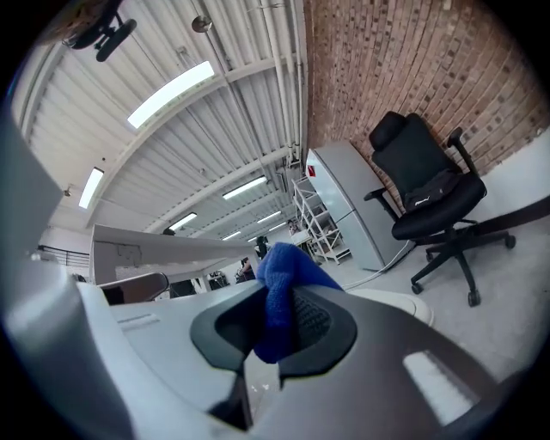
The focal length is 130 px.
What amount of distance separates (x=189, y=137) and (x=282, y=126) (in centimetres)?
181.1

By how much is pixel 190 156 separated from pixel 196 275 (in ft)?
7.600

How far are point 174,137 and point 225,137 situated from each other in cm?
90.1

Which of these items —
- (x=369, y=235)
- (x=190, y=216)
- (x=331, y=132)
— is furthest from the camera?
(x=190, y=216)

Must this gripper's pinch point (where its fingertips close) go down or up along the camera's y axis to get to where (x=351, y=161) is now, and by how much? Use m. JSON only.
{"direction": "up", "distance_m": 0.673}

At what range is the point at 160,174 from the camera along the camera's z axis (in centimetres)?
202.6

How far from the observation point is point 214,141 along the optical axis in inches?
81.72

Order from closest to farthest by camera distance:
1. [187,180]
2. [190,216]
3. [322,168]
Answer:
1. [322,168]
2. [187,180]
3. [190,216]

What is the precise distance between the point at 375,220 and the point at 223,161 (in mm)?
2928

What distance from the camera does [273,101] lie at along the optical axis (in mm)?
1841

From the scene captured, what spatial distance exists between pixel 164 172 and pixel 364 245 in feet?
11.448

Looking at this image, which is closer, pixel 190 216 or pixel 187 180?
pixel 187 180

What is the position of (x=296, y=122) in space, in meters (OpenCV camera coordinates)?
(0.333, -1.686, 2.014)

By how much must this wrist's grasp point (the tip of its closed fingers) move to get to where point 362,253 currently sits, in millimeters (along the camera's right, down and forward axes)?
(891, 332, 1097)

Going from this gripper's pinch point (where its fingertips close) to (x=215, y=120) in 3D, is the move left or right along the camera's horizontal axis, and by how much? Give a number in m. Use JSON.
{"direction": "left", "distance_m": 1.039}

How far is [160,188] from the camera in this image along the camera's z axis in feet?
7.620

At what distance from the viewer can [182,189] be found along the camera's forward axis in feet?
8.935

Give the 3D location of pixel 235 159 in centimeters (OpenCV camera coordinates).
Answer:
(-97.9, -129.8, 272.3)

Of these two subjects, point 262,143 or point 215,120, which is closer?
point 215,120

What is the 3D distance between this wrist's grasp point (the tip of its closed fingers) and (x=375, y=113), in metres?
1.551

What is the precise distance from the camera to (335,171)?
4.088 ft

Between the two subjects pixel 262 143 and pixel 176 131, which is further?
pixel 262 143

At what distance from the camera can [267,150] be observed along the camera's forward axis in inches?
114.47

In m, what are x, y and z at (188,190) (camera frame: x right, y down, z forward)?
(-2.251, -0.661, 2.853)

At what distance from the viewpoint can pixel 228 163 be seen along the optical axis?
2741mm

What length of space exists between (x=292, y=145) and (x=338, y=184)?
1823mm

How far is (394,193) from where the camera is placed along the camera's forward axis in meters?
1.100
